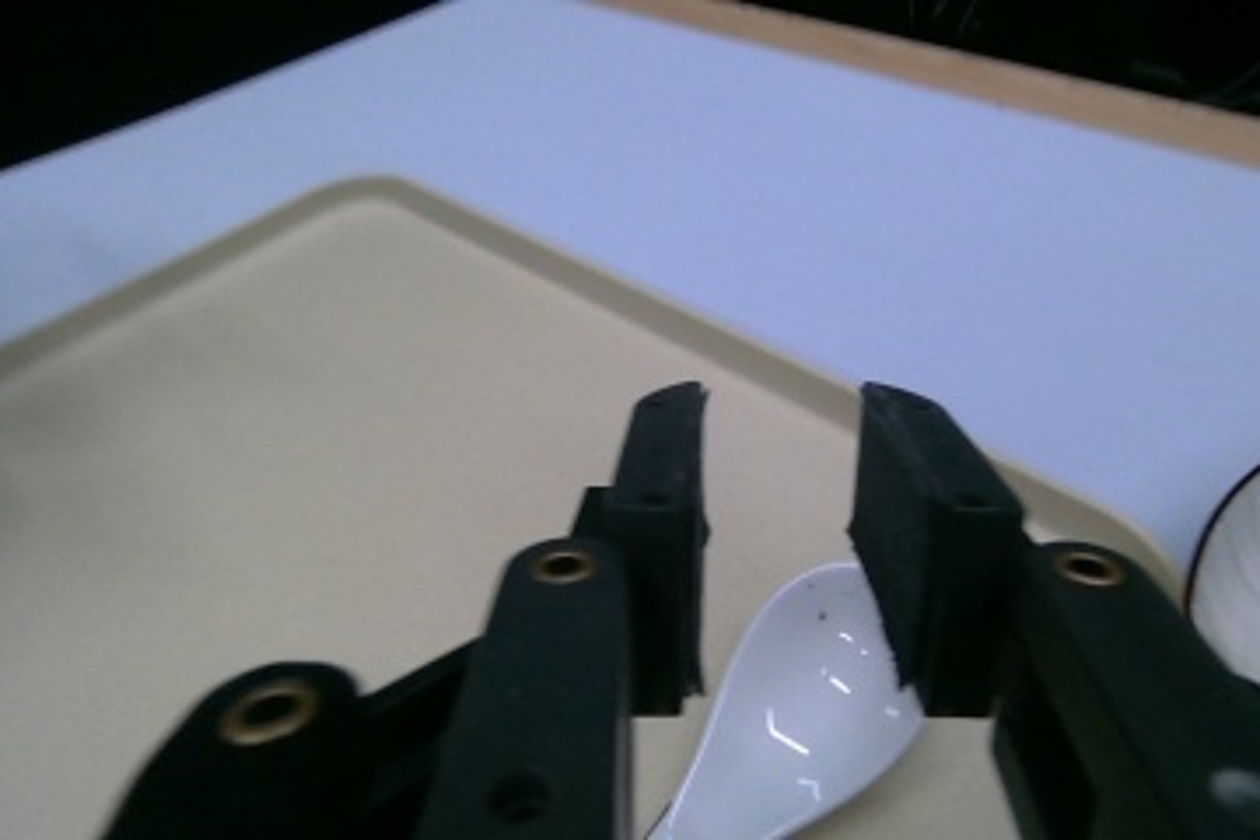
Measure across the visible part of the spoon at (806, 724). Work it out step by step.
Physical size ≈ 4.3 cm
Endpoints: (721, 685), (892, 765)
Apparent size = sqrt((892 - 721)^2 + (765 - 685)^2) = 189 px
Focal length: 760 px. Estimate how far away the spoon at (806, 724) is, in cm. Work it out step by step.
Depth = focal length * physical size / apparent size = 760 * 4.3 / 189 = 17.3 cm
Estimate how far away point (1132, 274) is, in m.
0.285
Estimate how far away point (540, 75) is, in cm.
44.2
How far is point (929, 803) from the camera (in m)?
0.163
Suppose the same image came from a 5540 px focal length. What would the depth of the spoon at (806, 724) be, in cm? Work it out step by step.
Depth = focal length * physical size / apparent size = 5540 * 4.3 / 189 = 126.0 cm
